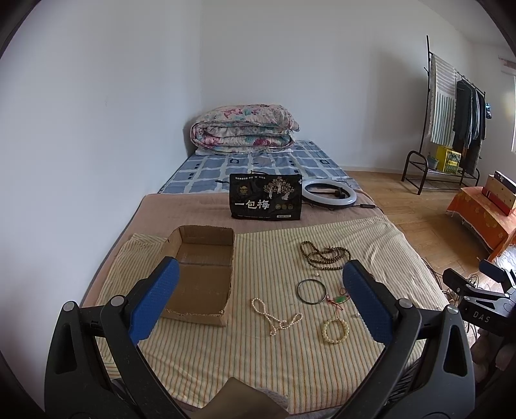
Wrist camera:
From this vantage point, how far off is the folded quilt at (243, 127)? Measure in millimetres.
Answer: 1271 mm.
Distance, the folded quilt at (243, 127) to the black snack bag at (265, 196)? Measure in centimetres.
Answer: 80.6 cm.
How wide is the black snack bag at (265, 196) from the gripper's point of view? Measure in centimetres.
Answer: 15.3 cm.
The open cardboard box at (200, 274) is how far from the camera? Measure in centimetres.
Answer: 44.8 cm.
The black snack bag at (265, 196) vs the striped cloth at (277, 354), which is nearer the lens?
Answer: The striped cloth.
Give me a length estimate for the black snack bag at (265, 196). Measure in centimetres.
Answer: 23.8 cm.
